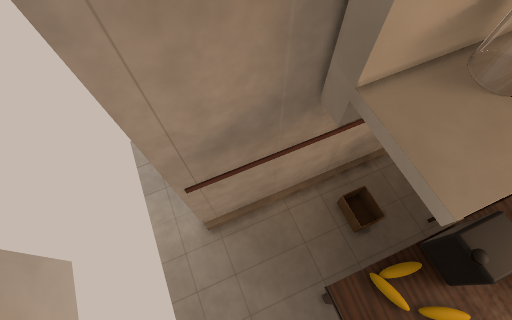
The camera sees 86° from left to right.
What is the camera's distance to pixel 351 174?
2.436 m

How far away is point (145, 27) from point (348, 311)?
1399 mm

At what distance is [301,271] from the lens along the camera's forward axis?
209.6 cm

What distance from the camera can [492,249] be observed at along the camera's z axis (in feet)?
3.659

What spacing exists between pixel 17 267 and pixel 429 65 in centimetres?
237.1

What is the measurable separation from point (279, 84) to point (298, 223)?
4.757ft

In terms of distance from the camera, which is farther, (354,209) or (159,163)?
(354,209)

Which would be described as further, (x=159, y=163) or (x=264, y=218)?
(x=264, y=218)

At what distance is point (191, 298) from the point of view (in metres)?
2.033

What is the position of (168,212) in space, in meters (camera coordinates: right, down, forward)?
(-0.739, 0.443, 2.323)

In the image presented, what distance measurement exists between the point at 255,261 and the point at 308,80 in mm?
1511

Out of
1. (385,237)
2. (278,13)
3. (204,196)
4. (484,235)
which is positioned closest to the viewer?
(278,13)

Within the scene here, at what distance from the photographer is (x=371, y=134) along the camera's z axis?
2035 millimetres

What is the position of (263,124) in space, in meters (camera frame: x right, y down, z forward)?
(0.035, -0.167, 1.295)

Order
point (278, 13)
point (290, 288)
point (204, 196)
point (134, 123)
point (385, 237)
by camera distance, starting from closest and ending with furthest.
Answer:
point (278, 13) < point (134, 123) < point (204, 196) < point (290, 288) < point (385, 237)

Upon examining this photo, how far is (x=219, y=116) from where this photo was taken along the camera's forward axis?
1106 millimetres

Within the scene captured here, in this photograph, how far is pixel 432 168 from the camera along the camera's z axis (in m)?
0.824

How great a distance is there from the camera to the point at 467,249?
3.686 feet

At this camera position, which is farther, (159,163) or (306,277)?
(306,277)

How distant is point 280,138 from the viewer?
1490 mm

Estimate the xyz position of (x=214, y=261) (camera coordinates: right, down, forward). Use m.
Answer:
(-0.323, 0.791, 2.142)

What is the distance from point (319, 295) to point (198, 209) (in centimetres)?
109.0

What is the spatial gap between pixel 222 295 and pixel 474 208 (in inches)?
69.30
